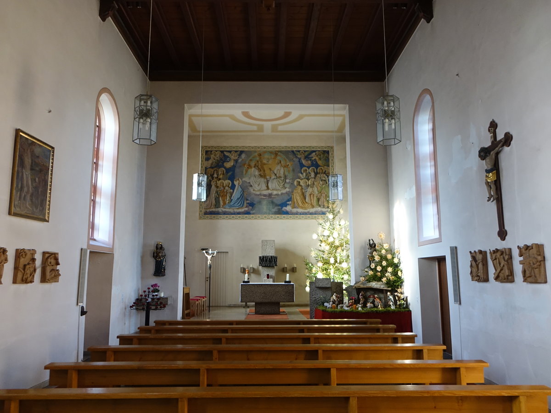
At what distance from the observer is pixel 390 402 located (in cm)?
291

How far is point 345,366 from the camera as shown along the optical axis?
357cm

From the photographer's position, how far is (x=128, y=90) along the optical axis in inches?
401

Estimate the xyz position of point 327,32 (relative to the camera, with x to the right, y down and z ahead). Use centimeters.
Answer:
(121, -402, 1034)

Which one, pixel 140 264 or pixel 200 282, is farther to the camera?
pixel 200 282

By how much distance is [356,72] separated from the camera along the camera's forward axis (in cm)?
1193

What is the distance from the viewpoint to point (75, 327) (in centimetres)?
718

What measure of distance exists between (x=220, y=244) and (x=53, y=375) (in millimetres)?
12624

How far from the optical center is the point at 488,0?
6.11 metres

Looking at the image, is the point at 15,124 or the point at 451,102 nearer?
the point at 15,124

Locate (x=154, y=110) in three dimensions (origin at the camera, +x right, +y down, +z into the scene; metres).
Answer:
(-1.85, -1.47, 6.86)

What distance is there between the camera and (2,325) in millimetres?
5156

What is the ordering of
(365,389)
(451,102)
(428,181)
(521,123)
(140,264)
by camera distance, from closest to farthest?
(365,389)
(521,123)
(451,102)
(428,181)
(140,264)

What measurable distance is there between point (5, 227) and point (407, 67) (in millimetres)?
8385

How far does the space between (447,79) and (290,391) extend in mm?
6544

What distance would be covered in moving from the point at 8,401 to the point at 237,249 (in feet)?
44.9

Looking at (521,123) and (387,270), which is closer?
(521,123)

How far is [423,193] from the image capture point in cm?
910

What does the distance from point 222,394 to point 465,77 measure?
20.3ft

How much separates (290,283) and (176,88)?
632 centimetres

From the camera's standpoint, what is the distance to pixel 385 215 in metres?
11.4

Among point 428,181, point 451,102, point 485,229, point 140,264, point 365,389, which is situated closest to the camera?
point 365,389

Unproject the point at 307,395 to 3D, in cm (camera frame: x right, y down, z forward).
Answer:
(20, 114, 270)
